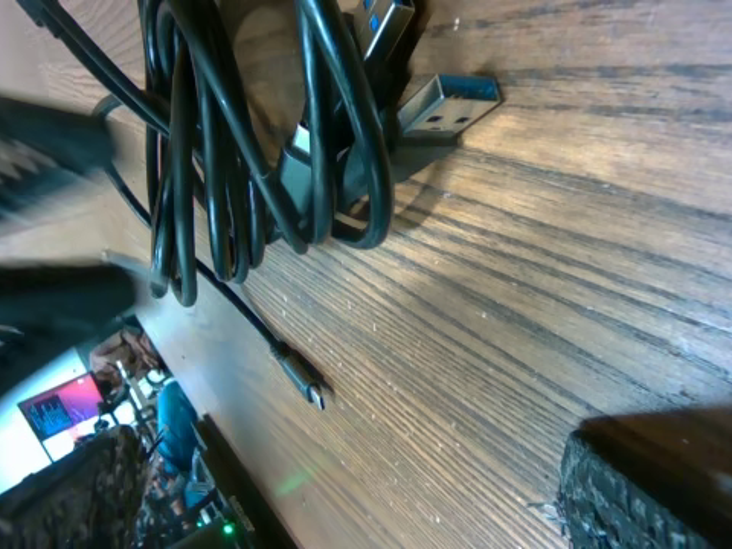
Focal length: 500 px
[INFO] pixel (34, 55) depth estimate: 651 millimeters
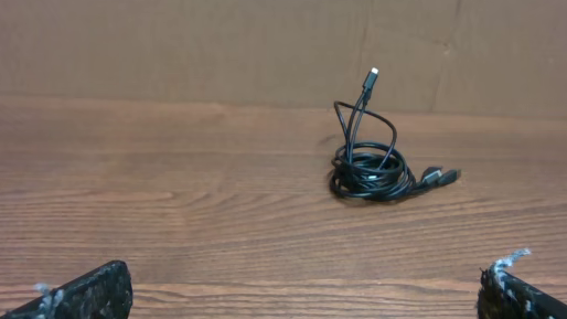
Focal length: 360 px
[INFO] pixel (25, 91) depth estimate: 599 millimeters
